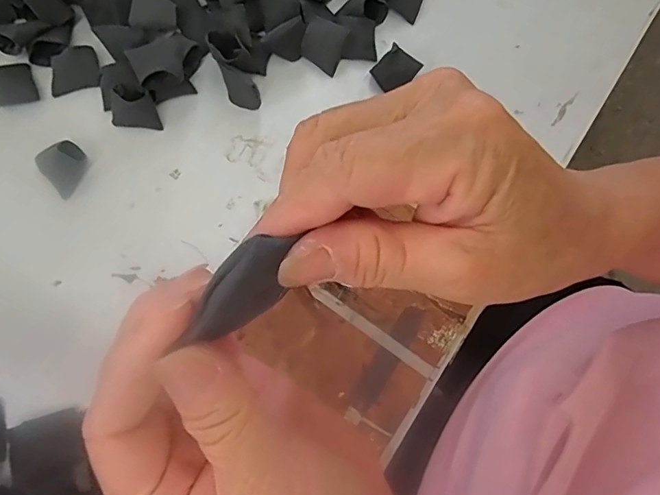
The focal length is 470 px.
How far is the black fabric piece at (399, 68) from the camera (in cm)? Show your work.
Endpoints: (409, 54), (379, 88)
True size ≈ 4.1 cm
Size in the image = √((409 - 379)² + (88 - 54)²) = 45 px
Distance = focal length × true size / size in the image = 470 × 4.1 / 45 = 42.8 cm
